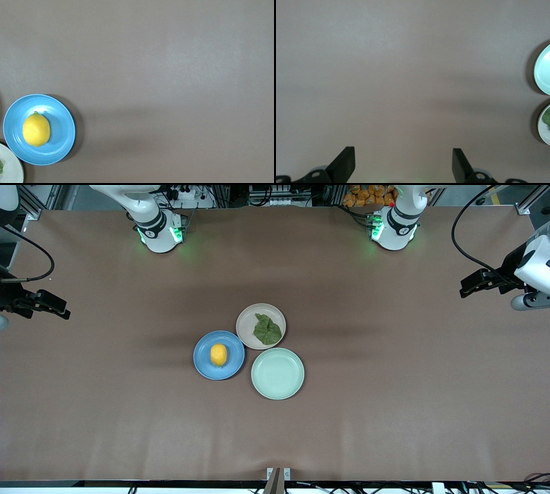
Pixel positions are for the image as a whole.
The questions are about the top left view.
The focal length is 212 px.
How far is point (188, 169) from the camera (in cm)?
60.7
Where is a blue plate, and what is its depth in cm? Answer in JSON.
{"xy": [65, 137], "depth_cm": 58.8}
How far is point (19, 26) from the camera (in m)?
0.574
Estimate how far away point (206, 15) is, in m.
0.562
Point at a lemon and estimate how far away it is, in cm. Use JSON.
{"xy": [36, 130], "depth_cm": 53.5}
